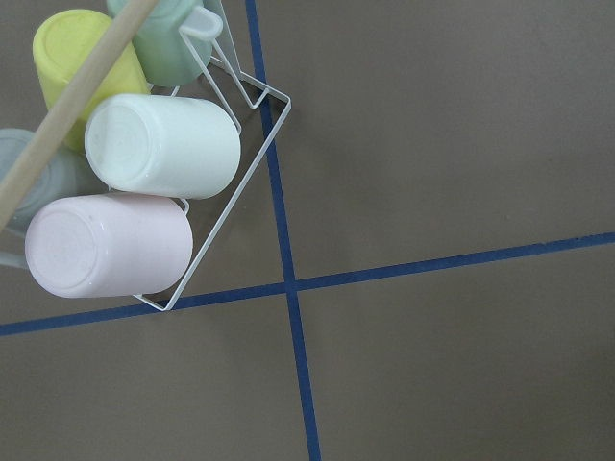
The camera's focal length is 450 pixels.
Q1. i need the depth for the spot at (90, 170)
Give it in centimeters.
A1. 29.6 cm.

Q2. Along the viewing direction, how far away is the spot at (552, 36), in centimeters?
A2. 43.9 cm.

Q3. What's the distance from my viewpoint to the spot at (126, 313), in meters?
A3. 0.400 m.

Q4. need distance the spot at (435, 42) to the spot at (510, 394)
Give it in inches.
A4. 13.2 in.

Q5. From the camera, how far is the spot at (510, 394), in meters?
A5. 0.386 m.

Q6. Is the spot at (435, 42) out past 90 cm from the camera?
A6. No.

